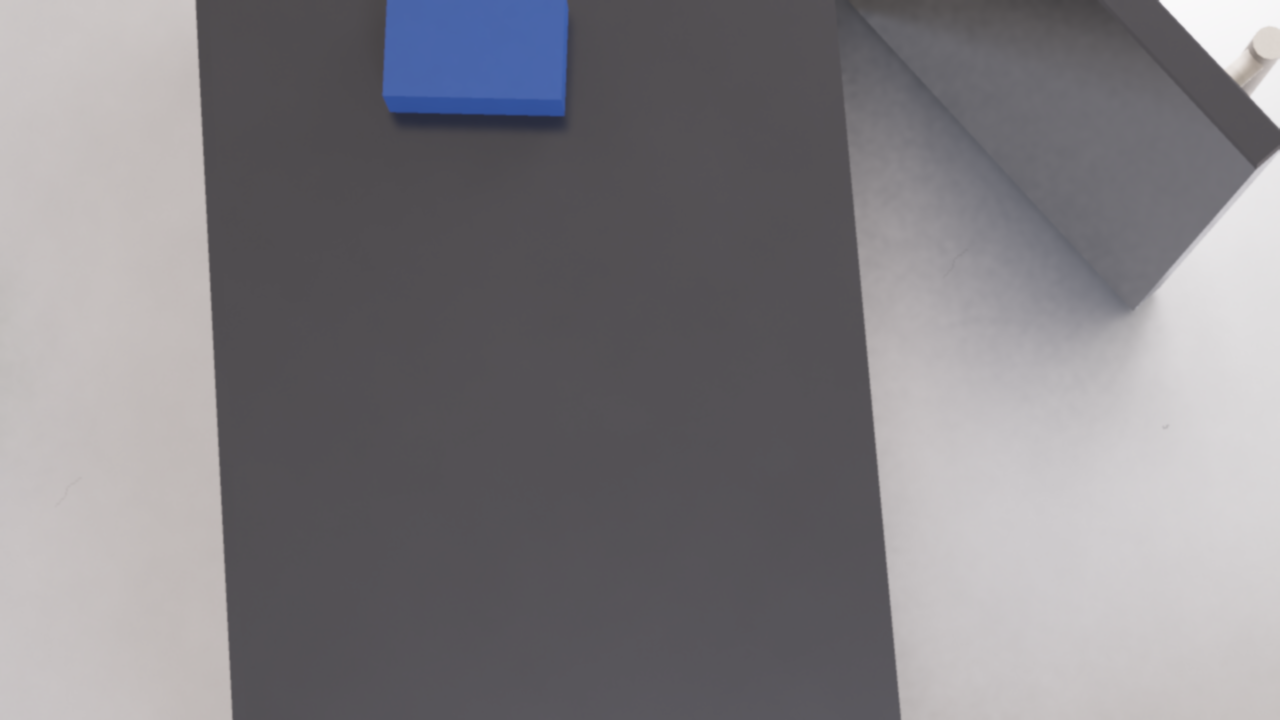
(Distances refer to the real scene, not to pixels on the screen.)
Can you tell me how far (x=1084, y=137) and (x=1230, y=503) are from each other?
0.588ft

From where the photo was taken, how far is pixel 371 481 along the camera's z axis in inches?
31.18

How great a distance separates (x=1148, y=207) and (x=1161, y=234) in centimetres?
1.5

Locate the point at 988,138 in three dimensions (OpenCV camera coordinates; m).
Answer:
(0.133, -0.085, 1.027)

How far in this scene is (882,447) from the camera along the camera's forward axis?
3.374ft

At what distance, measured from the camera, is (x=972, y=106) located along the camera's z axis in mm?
1014

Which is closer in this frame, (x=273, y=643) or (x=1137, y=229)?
(x=273, y=643)

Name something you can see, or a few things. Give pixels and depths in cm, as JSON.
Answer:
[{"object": "block", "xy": [476, 56], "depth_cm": 79.3}]

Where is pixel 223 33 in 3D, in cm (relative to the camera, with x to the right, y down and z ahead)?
(-12.7, -9.9, 81.5)

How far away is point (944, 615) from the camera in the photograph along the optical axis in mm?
1017

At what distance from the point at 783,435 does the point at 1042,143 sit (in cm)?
23.0

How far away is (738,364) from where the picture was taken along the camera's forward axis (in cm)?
79.5

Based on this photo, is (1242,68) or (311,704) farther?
(1242,68)

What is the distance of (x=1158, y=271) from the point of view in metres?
0.96

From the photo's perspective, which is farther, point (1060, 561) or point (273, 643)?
point (1060, 561)

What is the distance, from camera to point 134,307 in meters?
1.04

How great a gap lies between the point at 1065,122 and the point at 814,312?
0.18m

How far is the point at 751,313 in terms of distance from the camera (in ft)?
2.62
